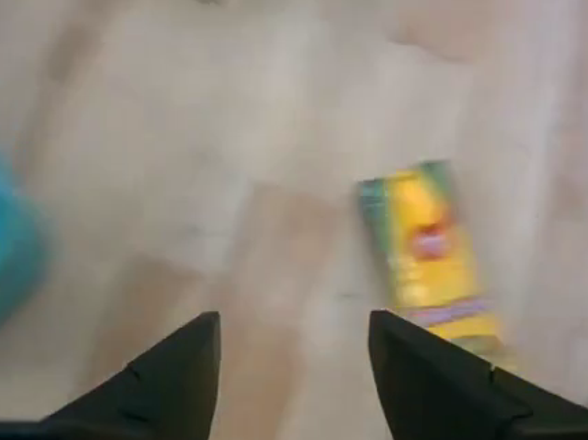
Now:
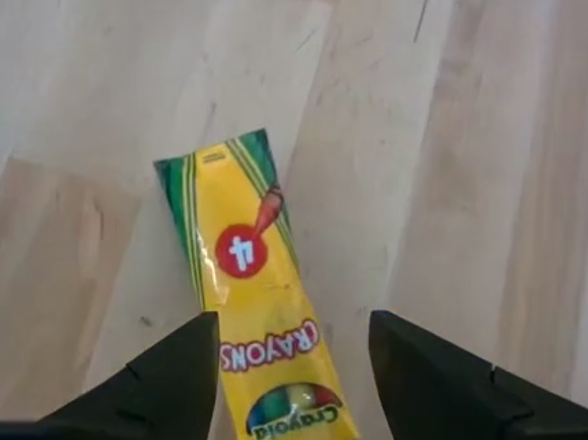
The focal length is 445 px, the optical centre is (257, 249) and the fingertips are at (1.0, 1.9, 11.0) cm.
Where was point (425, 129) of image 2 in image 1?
[546, 161]
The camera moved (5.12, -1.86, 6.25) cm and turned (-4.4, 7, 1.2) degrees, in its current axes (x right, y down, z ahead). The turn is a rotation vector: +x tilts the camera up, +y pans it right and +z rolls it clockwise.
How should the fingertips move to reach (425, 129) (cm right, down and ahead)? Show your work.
Match in image 1: (546, 161)
Lens distortion: too large to triangulate
Depth ≈ 16.4 cm
Right of the camera = (x - centre x) × depth / focal length = (425 - 257) × 16.4 / 445 = 6.2 cm
Down from the camera = (y - centre y) × depth / focal length = (129 - 249) × 16.4 / 445 = -4.4 cm
From the fingertips = (right, down, depth) - fingertips = (6.2, -4.4, 16.4) - (1.0, 1.9, 11.0) = (5.2, -6.3, 5.4) cm
Between the fingers? no
